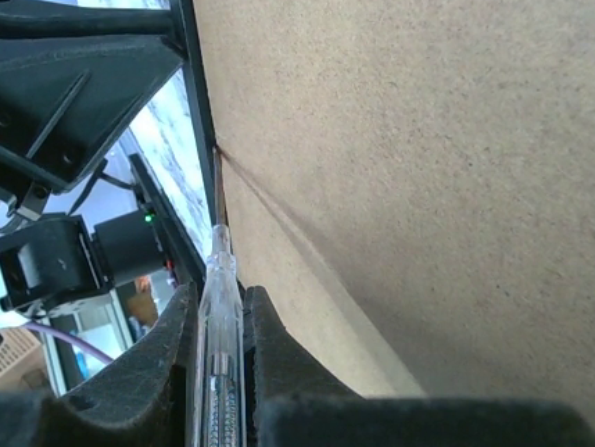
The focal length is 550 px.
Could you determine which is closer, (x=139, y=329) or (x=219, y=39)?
(x=219, y=39)

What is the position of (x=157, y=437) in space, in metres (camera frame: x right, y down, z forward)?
(-0.016, 0.024, 0.060)

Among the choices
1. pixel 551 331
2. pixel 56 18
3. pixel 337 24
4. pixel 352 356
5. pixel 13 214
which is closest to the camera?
pixel 551 331

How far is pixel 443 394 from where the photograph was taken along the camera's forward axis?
0.120 meters

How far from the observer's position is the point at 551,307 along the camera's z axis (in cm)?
8.2

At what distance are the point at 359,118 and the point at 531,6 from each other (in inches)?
1.86

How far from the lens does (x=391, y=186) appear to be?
0.359 ft

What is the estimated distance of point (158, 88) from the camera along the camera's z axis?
203 millimetres

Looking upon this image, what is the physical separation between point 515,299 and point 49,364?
2678 millimetres

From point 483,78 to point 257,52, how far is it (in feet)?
0.274

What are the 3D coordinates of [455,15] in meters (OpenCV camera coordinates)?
(0.022, -0.029, 0.078)

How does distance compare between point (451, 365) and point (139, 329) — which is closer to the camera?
point (451, 365)

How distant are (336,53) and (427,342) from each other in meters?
0.063

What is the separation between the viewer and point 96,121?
215 millimetres

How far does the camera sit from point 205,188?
243 millimetres

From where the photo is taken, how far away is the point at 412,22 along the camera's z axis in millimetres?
87

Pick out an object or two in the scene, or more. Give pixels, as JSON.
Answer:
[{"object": "slim clear-handled screwdriver", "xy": [217, 360]}]

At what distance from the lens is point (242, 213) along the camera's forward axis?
0.723ft
